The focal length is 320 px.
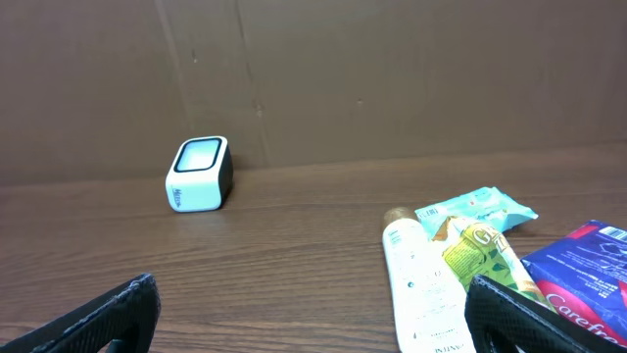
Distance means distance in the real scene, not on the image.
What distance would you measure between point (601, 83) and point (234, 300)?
0.669 meters

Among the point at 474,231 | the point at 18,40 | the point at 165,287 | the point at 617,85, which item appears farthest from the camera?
the point at 18,40

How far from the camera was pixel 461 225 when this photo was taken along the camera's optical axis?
0.308 m

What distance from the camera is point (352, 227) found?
17.08 inches

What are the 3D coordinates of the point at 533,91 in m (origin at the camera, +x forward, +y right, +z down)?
(0.548, 0.388, -0.145)

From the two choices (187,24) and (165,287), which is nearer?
(165,287)

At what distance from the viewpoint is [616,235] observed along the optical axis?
278mm

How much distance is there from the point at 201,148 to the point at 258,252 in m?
0.248

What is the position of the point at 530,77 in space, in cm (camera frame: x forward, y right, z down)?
(53.9, 37.7, -16.6)

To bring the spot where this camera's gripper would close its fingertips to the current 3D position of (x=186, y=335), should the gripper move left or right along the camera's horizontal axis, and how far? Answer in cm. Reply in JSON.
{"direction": "left", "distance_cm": 12.1}

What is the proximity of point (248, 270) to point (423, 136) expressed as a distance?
0.410m

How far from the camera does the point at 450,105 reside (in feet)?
1.882

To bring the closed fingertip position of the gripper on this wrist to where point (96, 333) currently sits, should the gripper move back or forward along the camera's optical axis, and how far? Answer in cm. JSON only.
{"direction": "back", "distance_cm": 2.6}

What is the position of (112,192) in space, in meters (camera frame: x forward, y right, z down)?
(0.644, -0.405, 0.036)

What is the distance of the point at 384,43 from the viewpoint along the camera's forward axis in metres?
0.545

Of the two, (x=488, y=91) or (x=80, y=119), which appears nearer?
(x=488, y=91)

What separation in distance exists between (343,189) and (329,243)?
5.60 inches

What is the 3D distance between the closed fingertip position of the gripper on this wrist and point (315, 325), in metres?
0.232

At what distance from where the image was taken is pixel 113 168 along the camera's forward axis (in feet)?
2.336

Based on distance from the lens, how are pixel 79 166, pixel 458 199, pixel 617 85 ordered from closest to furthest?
pixel 458 199, pixel 617 85, pixel 79 166

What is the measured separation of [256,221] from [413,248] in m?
0.248

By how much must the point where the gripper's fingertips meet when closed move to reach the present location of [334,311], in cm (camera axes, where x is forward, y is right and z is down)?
(21.7, 2.4, 9.9)

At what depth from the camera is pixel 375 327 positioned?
0.289 meters

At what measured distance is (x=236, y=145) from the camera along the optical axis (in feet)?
2.150

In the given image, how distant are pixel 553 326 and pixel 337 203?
1.418ft

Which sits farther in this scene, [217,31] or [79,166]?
[79,166]

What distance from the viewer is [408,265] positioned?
300 mm
